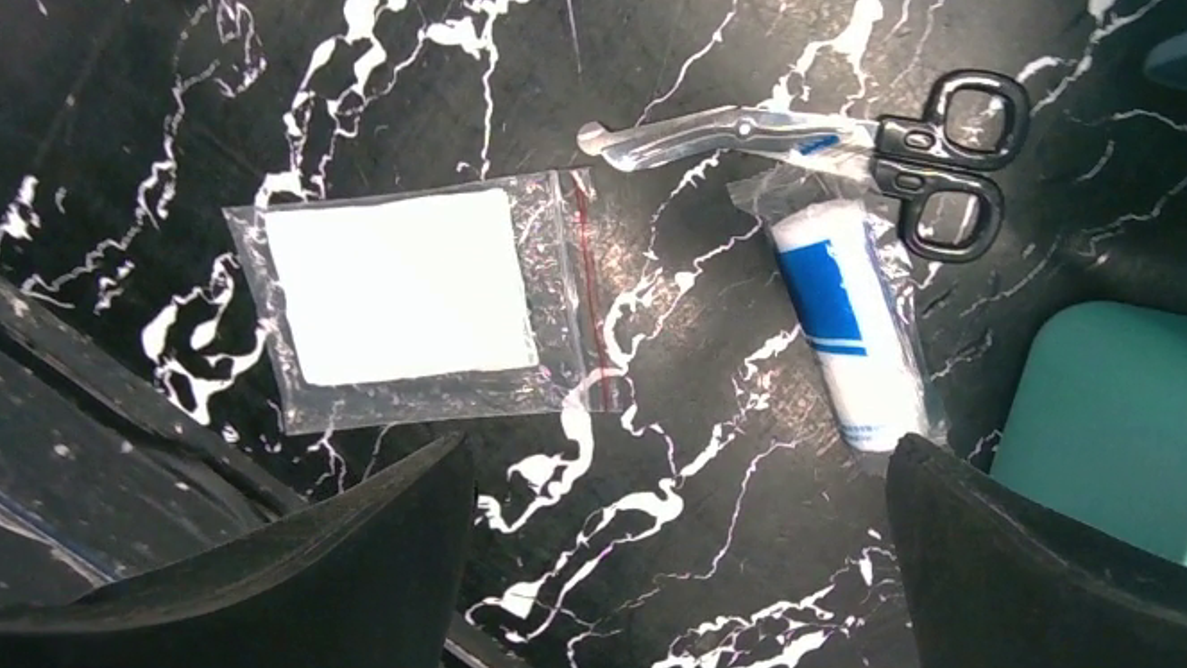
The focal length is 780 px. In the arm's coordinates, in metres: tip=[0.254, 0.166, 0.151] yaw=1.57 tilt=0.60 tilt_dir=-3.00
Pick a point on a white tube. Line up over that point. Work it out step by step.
White tube: pixel (828, 260)
Where the gripper would land: (713, 292)
Error right in the picture ≈ 0.037 m
Error up in the picture ≈ 0.018 m
Picture right, in the arm's axes = (cos(yaw), sin(yaw)) = (cos(1.57), sin(1.57)) = (0.001, 1.000)
Picture up, in the arm's axes = (-sin(yaw), cos(yaw)) = (-1.000, 0.001)
Move = error right × picture right + error up × picture up = 0.037 × (0.001, 1.000) + 0.018 × (-1.000, 0.001) = (-0.018, 0.037) m
New position = tip + move = (0.254, 0.166) + (-0.018, 0.037) = (0.236, 0.203) m
Length of the move = √((-0.018)² + 0.037²) = 0.041 m
Lined up already (within 0.02 m)? 0.041 ≥ 0.02, so no
